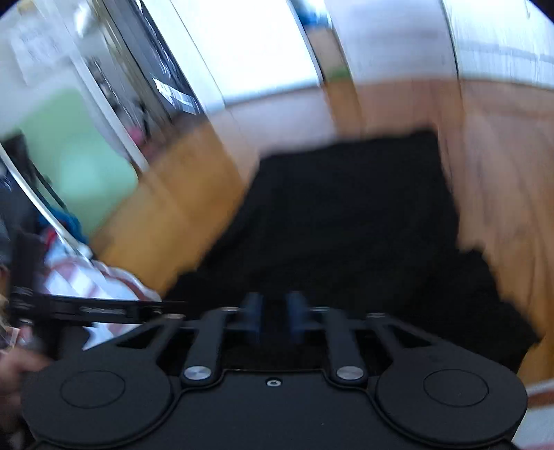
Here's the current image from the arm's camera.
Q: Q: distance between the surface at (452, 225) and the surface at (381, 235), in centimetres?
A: 9.9 centimetres
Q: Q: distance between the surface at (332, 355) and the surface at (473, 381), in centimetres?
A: 4.1 centimetres
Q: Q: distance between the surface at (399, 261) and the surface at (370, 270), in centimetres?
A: 3.6 centimetres
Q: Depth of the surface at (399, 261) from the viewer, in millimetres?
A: 276 millimetres
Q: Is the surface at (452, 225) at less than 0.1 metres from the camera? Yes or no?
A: No
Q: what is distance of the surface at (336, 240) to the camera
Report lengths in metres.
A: 0.336 metres
